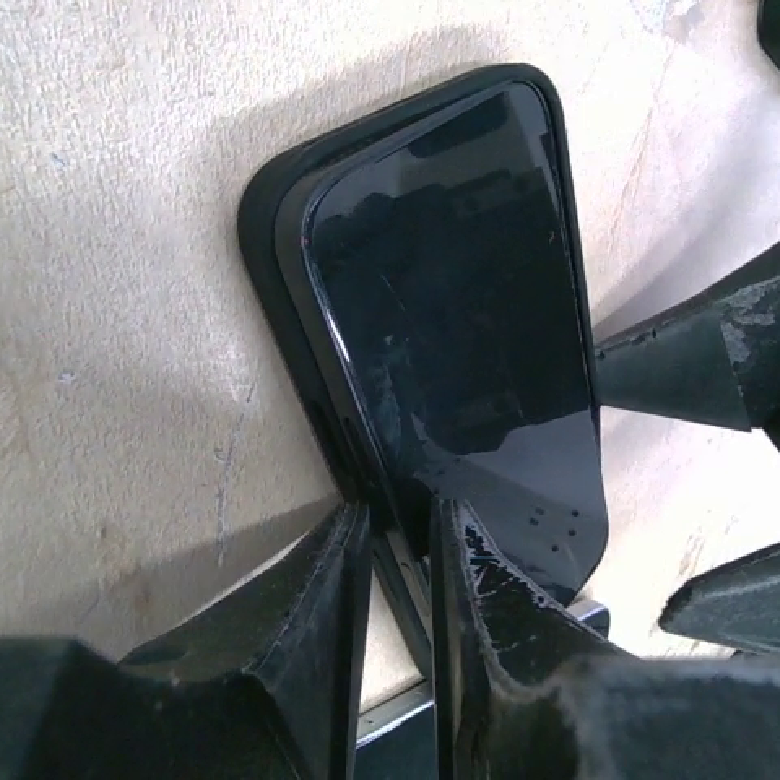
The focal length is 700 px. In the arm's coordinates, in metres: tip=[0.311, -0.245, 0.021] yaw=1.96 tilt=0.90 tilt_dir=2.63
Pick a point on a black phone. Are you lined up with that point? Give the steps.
Black phone: at (426, 252)
Where the gripper would land if it went straight down: (402, 514)
Gap right in the picture: about 0.004 m
Gap up in the picture: about 0.055 m
Picture right, in the arm's axes = (cos(yaw), sin(yaw)) = (cos(1.96), sin(1.96)) = (-0.379, 0.925)
Picture up, in the arm's axes = (-sin(yaw), cos(yaw)) = (-0.925, -0.379)
Move = gap right * picture right + gap up * picture up = 0.004 * (-0.379, 0.925) + 0.055 * (-0.925, -0.379) = (-0.052, -0.017) m
Goal = tip + move = (0.311, -0.245) + (-0.052, -0.017) = (0.259, -0.262) m
Distance to move = sqrt((-0.052)^2 + (-0.017)^2) = 0.055 m
Lined up (within 0.02 m)? 0.055 >= 0.02, so no
